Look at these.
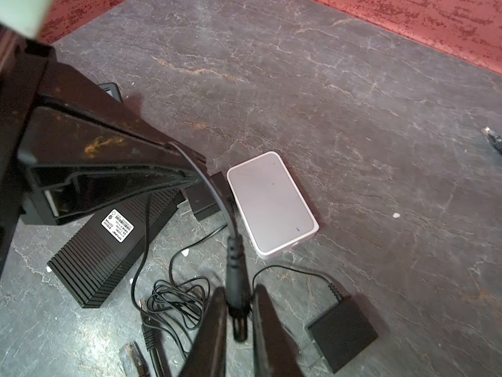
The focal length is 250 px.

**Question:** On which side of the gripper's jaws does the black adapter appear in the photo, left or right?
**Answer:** right

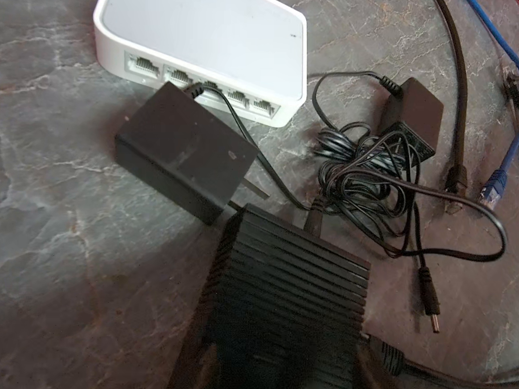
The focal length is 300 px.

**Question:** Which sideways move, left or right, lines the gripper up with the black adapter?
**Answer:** left

